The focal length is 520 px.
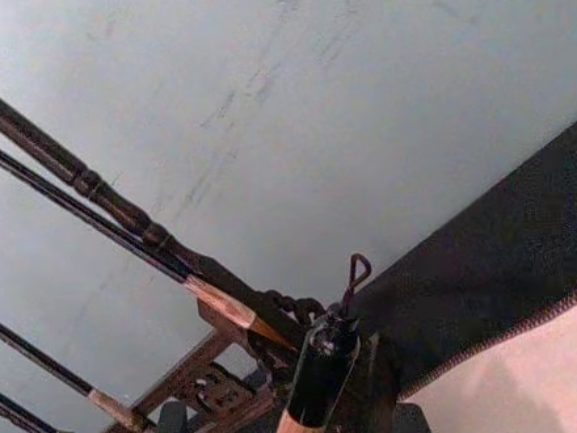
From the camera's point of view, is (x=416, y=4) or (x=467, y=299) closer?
(x=467, y=299)

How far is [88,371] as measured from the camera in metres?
0.608

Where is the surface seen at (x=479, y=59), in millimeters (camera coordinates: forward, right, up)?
(332, 118, 97)

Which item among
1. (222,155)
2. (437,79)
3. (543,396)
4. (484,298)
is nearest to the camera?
(543,396)

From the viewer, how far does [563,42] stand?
31.7 centimetres

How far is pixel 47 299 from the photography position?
1.809 ft

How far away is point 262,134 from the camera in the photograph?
1.283 ft

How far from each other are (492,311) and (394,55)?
6.79 inches

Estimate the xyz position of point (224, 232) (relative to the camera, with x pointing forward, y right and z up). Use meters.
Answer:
(0.448, -0.055, -0.015)

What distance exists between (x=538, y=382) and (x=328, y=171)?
221 mm

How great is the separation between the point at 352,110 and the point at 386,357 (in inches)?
6.68

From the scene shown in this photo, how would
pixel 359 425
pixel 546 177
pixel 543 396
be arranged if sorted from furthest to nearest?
pixel 546 177, pixel 359 425, pixel 543 396

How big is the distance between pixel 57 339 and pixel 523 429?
1.752 feet

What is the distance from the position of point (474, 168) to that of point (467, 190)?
1.8 centimetres

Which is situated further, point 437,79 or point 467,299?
point 437,79

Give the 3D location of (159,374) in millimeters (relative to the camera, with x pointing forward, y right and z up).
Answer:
(577, -149, -182)

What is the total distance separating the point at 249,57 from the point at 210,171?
0.098 m

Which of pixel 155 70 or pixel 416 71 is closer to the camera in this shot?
pixel 416 71

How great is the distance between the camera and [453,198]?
38.2 cm

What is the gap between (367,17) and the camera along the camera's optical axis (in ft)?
1.096

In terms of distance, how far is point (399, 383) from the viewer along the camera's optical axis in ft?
0.973

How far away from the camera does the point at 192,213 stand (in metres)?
0.445

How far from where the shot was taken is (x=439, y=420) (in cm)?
24.5
